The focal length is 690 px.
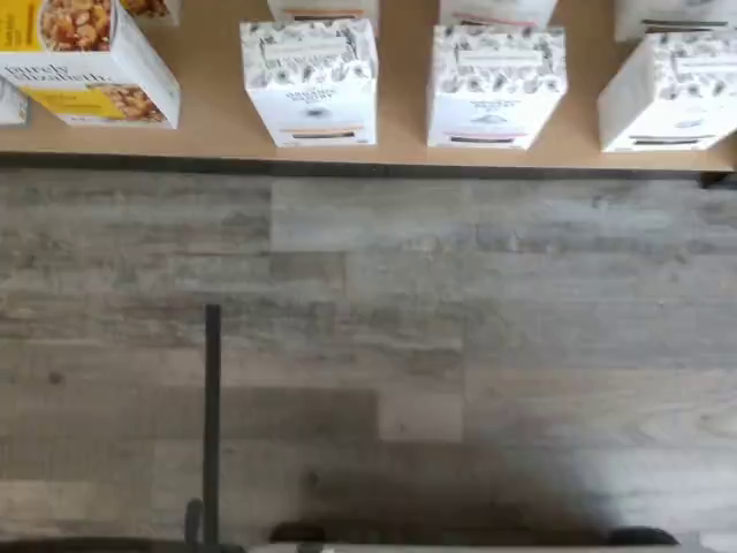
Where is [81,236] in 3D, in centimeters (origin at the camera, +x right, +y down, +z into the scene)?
(-38.2, -6.7, 89.8)

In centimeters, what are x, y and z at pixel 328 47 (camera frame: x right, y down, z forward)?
(-4.6, -22.3, 64.5)

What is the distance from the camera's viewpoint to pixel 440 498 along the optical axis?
2.781ft

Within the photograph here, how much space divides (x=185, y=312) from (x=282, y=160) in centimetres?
23.1

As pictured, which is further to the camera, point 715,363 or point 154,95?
point 715,363

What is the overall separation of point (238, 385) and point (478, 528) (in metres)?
0.342

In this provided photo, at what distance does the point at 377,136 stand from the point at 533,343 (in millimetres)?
320

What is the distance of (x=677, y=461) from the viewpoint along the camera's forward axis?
2.782 ft

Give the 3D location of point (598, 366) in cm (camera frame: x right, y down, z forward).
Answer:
(27.3, 9.6, 86.4)

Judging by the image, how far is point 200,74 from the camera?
83.9 cm

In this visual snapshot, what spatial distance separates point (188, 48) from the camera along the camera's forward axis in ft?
2.765

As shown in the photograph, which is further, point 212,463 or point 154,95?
point 212,463

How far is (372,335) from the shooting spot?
0.875 meters

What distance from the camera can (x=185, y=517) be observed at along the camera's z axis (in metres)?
0.855

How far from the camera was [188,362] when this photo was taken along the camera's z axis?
2.878ft

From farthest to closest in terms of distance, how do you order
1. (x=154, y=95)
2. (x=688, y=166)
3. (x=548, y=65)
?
1. (x=688, y=166)
2. (x=154, y=95)
3. (x=548, y=65)

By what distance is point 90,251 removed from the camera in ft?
2.937

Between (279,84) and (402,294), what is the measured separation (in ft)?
1.074

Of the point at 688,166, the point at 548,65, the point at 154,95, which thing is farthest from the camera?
the point at 688,166

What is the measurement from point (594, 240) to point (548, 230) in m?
0.059

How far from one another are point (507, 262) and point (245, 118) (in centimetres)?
36.8

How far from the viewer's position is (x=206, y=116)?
2.736ft

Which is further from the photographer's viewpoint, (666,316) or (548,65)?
(666,316)
